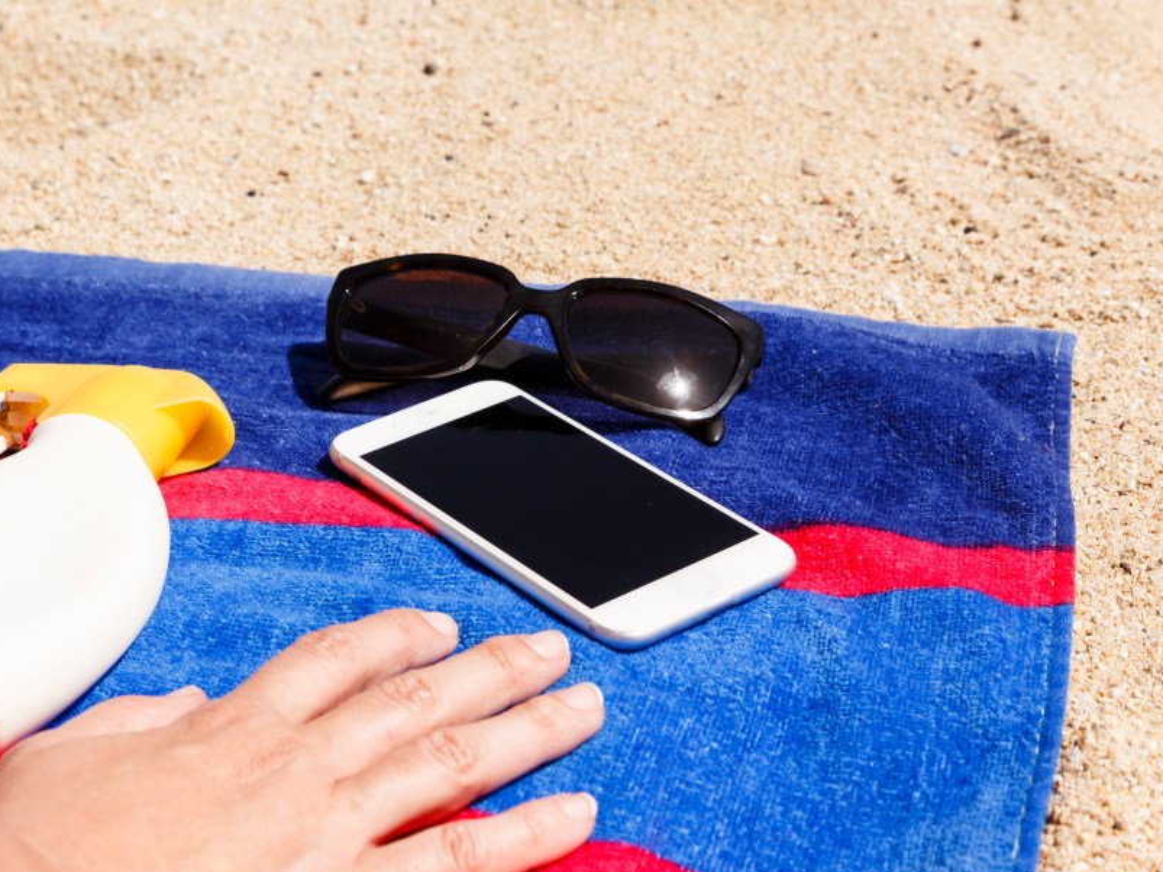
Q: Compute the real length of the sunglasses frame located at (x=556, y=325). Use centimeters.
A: 13.8 cm
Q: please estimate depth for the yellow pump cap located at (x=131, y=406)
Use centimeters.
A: 60.5 cm
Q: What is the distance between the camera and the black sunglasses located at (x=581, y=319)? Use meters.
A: 0.676 m
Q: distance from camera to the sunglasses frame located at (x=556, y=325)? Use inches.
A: 26.5 in
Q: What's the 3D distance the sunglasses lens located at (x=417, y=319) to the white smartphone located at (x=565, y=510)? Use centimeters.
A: 11.1 cm
